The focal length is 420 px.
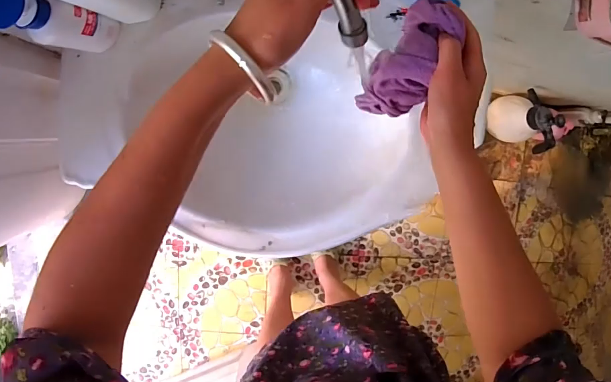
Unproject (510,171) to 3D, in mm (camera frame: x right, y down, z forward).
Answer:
(737, -83, 1367)

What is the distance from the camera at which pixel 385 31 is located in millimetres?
502

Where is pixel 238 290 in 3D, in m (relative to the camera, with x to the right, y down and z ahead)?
(-0.225, 0.332, 1.347)

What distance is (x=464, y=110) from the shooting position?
1.162 ft

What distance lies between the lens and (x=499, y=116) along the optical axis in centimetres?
121.4

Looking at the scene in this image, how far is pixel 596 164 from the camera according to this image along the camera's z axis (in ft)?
4.603

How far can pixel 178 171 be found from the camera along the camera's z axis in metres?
0.263

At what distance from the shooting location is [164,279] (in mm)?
1307

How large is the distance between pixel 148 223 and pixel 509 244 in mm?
302

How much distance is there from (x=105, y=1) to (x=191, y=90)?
0.773ft

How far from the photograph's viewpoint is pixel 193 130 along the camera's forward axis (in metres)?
0.255

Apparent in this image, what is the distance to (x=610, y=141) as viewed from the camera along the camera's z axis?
4.517 ft

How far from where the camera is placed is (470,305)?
362mm

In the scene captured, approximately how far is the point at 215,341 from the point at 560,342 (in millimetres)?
1259

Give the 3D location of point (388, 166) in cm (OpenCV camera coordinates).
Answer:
(11.4, -3.4, 56.9)

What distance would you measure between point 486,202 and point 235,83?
241 mm
